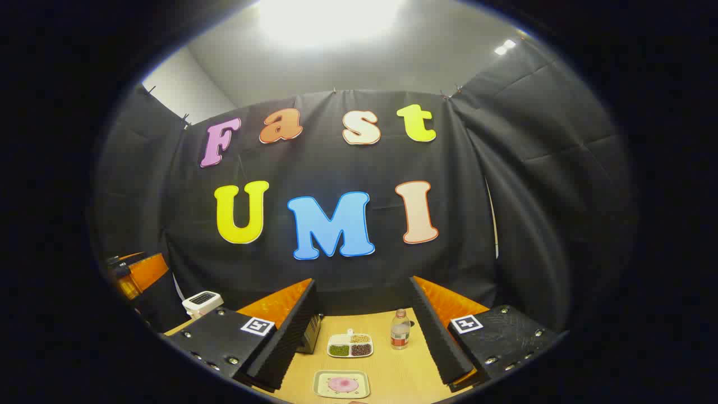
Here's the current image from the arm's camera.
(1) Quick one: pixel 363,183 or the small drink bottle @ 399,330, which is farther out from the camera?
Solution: pixel 363,183
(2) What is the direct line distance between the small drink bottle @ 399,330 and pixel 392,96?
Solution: around 1.281 metres
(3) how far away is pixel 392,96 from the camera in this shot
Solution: around 0.898 metres
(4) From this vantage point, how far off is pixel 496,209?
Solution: around 0.678 metres
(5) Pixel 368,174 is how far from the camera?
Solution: around 0.775 metres
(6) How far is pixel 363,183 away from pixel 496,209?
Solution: around 0.655 metres
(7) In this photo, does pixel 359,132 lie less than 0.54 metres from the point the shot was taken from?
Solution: no
